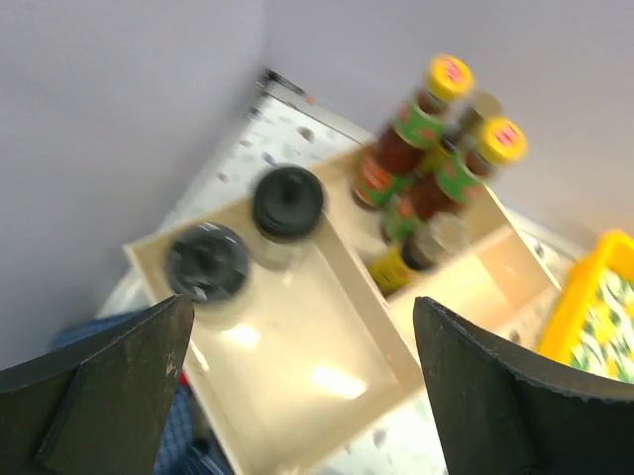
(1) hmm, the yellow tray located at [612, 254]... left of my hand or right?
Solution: Right
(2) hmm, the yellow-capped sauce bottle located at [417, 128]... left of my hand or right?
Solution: Right
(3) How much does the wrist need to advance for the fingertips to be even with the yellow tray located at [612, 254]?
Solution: About 19.8 centimeters
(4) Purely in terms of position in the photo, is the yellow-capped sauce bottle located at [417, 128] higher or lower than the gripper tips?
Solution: Higher
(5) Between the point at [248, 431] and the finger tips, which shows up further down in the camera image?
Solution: The point at [248, 431]
